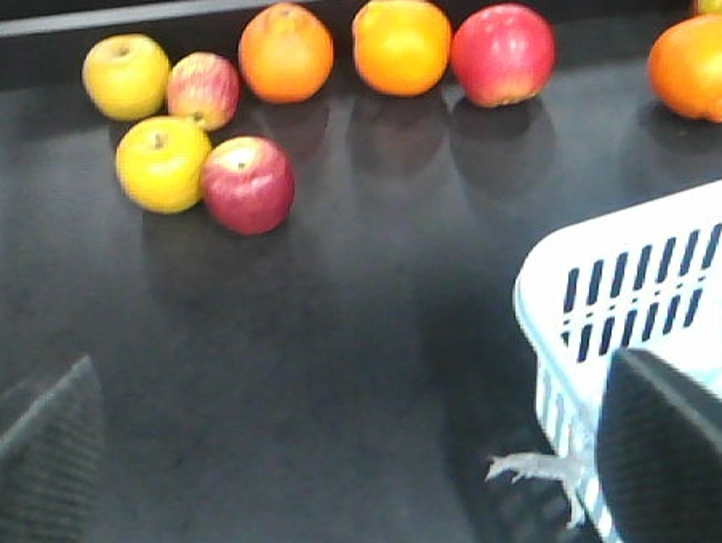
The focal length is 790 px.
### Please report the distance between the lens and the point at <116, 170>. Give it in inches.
Roughly 28.6 in.

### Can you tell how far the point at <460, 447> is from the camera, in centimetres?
Its depth is about 54.5 cm.

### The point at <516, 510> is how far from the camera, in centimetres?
Close to 51.7 cm.

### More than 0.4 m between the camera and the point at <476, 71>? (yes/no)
Yes

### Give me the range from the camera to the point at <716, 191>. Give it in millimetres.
It's 470 mm away.

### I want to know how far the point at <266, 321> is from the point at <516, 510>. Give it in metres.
That's roughly 0.226 m.

